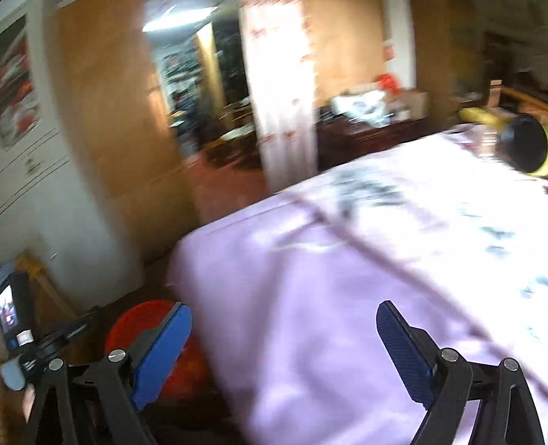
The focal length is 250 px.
- Guess how far pixel <367, 36> is from the lens. Use millimetres.
- roughly 1693 millimeters
- What's the distance to pixel <326, 168> from the camera position? Use millimetres.
- roughly 2001 millimeters
- Say the depth of pixel <356, 319>. Use millimetres.
- roughly 191 millimeters
- What's the camera's distance to pixel <103, 263>? Use millimetres.
- roughly 1106 millimeters
- which is nearer, pixel <198, 104> or pixel <450, 163>
- pixel <450, 163>
- What's the length of the vector from pixel <450, 163> to pixel <367, 36>? Use millimetres.
- roughly 2164 millimeters
- Taking depth into account, what's the distance between pixel <354, 271> and pixel <326, 168>? Use millimetres.
- roughly 1871 millimeters
- What distance is pixel <354, 271> from the camera at? Use millimetres.
- roughly 235 millimeters
